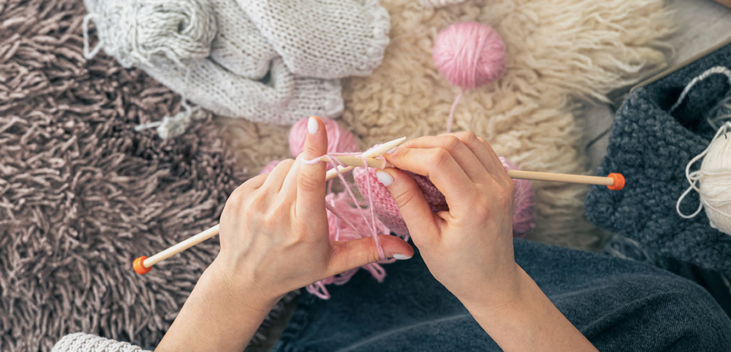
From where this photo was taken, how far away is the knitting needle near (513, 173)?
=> 25.0 in.
